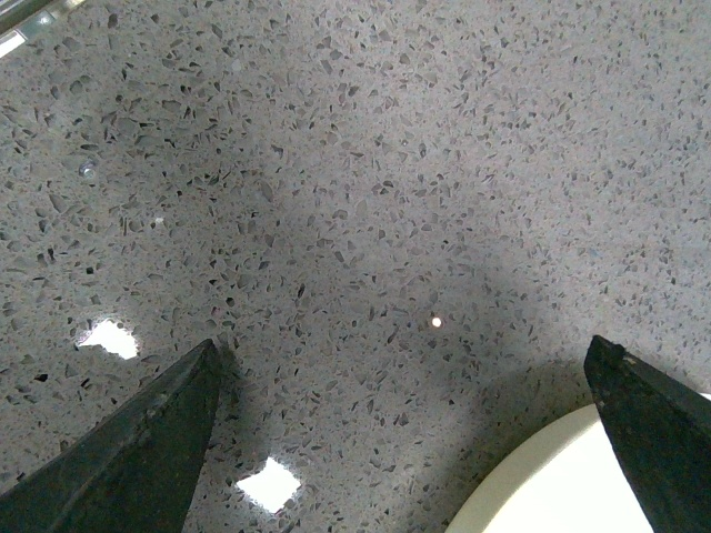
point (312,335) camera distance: 4.3 inches.
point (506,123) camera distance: 5.1 inches.
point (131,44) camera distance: 3.7 inches.
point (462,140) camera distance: 4.9 inches.
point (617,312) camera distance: 5.8 inches.
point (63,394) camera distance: 3.5 inches.
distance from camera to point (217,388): 3.9 inches.
